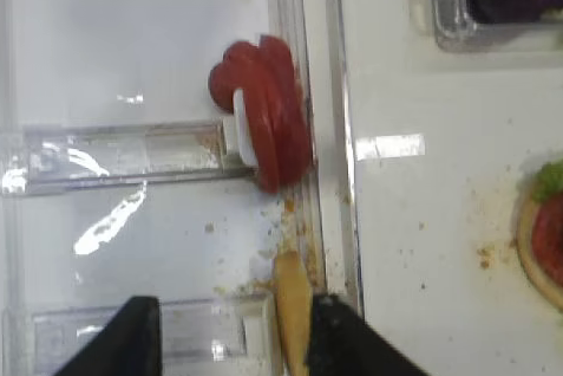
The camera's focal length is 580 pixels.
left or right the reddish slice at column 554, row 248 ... Right
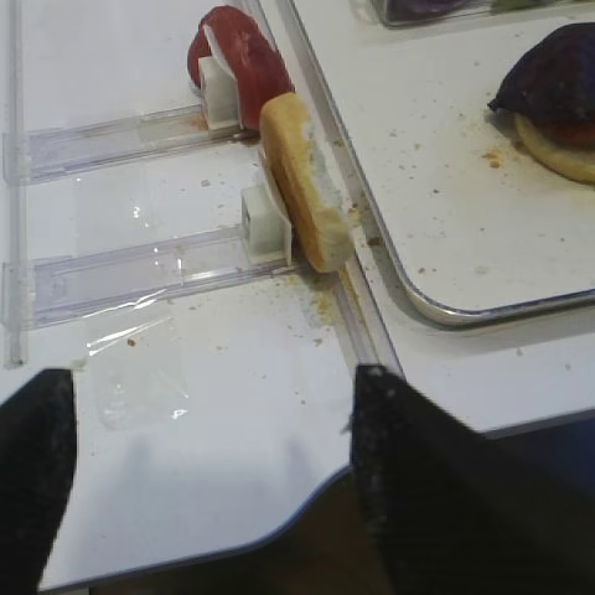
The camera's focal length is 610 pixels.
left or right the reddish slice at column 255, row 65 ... Right
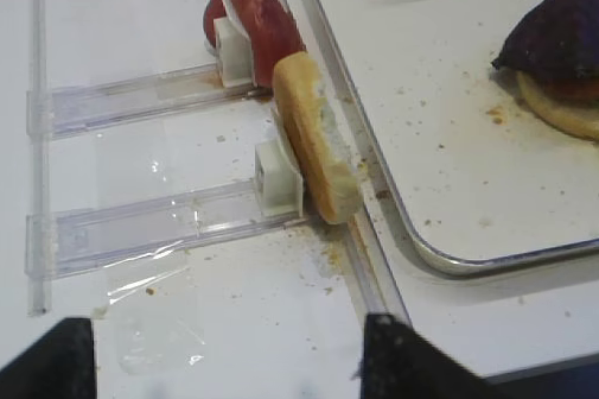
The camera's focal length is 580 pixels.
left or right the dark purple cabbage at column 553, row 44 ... Right
